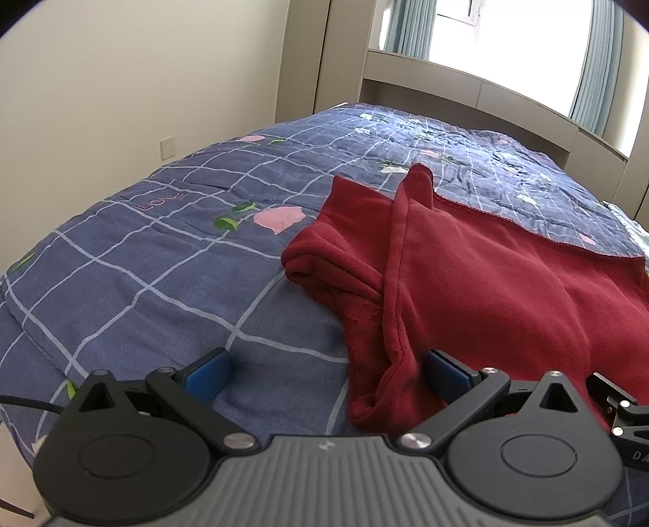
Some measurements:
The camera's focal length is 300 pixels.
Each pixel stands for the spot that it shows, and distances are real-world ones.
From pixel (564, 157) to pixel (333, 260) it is 2.040 m.
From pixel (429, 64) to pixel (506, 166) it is 1.130 m.
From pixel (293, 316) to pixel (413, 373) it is 0.074 m.
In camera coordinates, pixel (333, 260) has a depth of 0.164 m.
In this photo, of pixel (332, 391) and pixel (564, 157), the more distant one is pixel (564, 157).
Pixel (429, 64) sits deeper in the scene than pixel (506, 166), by 0.637 m.
